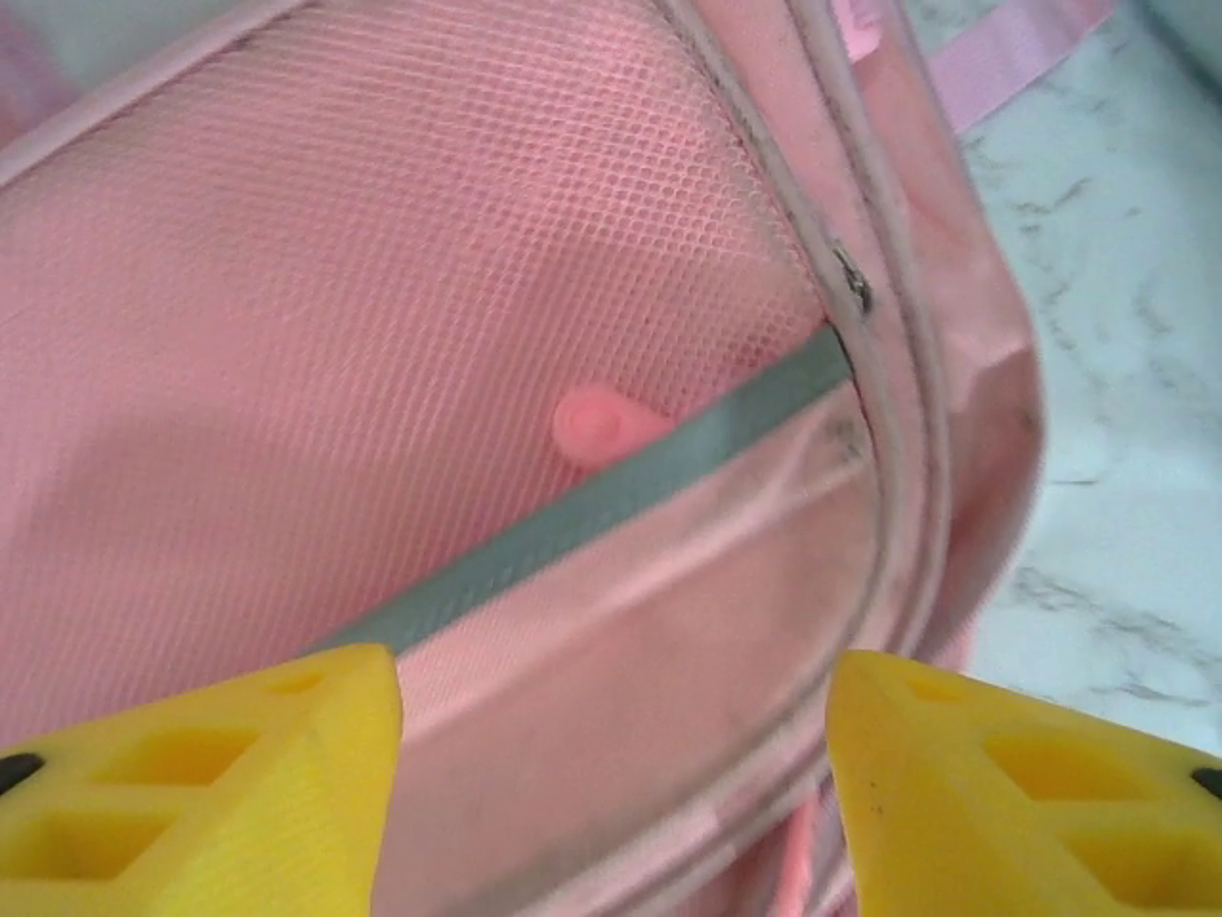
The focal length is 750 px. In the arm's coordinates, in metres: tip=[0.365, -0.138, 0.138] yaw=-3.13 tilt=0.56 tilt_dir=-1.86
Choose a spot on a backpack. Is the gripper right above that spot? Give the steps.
Backpack: pixel (566, 352)
Where the gripper would land: (582, 631)
Error right in the picture ≈ -0.002 m
Error up in the picture ≈ 0.048 m
Picture right, in the arm's axes = (cos(yaw), sin(yaw)) = (cos(-3.13), sin(-3.13)) = (-1.000, -0.012)
Picture up, in the arm's axes = (-sin(yaw), cos(yaw)) = (0.012, -1.000)
Move = error right × picture right + error up × picture up = -0.002 × (-1.000, -0.012) + 0.048 × (0.012, -1.000) = (0.003, -0.048) m
New position = tip + move = (0.365, -0.138) + (0.003, -0.048) = (0.368, -0.186) m
Distance to move = √(0.003² + (-0.048)²) = 0.048 m
Lined up (within 0.02 m)? 0.048 ≥ 0.02, so no
